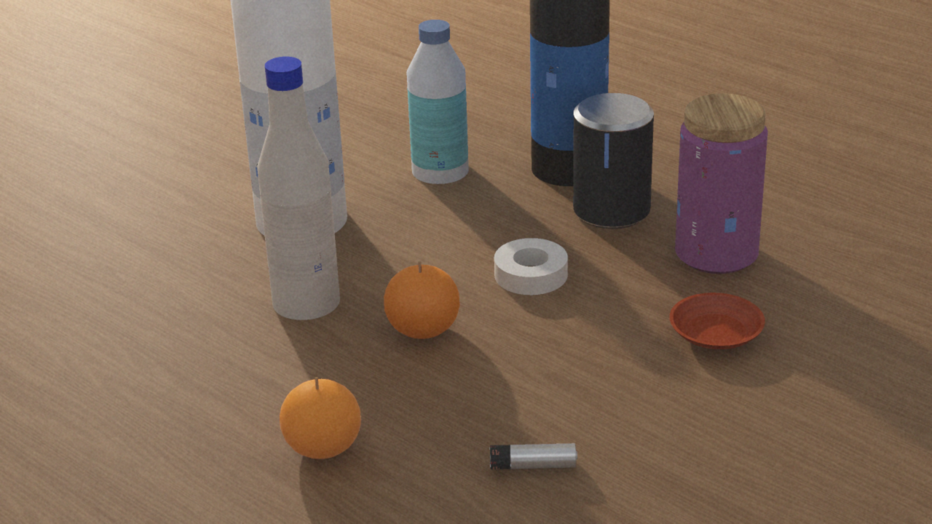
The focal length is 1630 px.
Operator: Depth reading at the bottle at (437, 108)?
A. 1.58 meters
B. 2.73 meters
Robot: A.
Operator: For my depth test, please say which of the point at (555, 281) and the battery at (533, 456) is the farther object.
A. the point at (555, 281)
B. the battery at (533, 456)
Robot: A.
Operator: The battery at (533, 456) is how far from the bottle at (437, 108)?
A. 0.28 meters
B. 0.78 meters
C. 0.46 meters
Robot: C.
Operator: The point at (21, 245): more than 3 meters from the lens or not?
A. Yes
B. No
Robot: B.
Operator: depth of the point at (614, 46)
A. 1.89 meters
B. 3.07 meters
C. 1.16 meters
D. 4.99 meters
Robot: A.
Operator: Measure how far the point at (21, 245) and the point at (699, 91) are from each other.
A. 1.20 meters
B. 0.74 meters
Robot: B.
